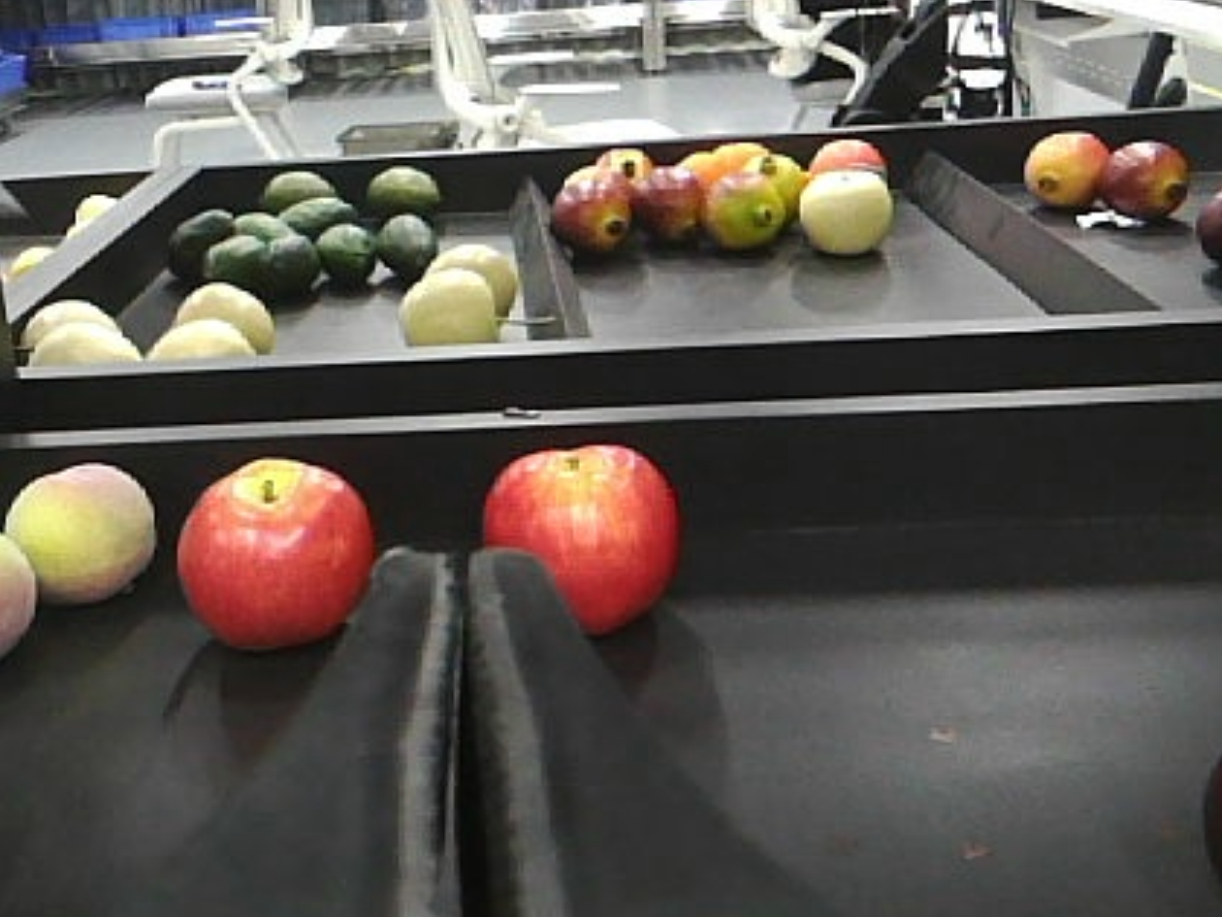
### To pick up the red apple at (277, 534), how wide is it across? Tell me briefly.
Something like 3.9 in.

